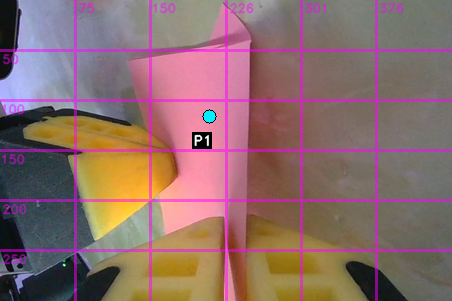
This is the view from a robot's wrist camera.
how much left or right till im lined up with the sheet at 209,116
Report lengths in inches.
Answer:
left 0.3 in
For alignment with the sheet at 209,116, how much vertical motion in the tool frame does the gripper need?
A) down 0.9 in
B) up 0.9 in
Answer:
B)
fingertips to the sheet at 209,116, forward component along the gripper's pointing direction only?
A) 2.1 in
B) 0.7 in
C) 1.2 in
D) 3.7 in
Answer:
C)
